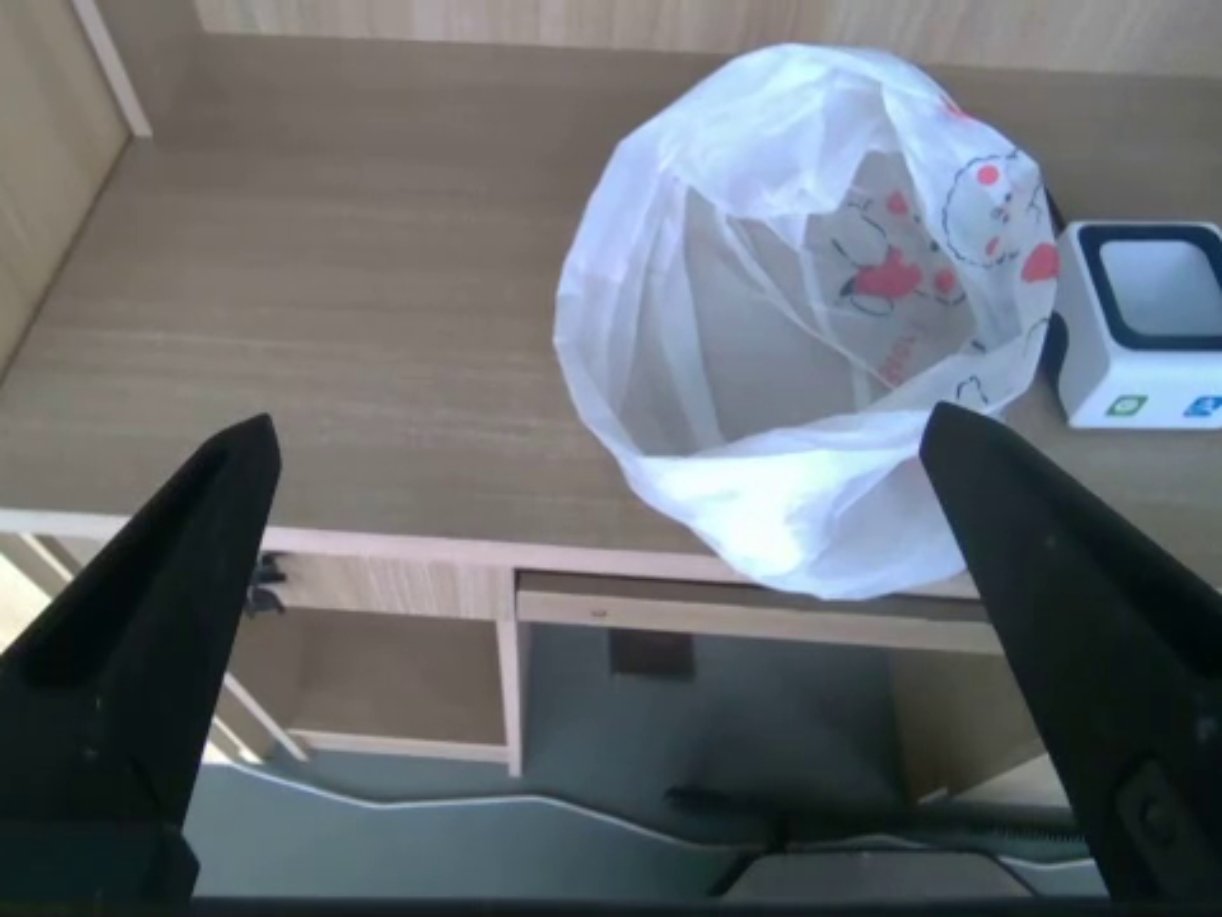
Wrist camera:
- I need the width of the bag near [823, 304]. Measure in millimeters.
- Looks like 248 millimeters.
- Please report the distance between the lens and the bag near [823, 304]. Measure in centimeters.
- It's 53.0 centimeters away.
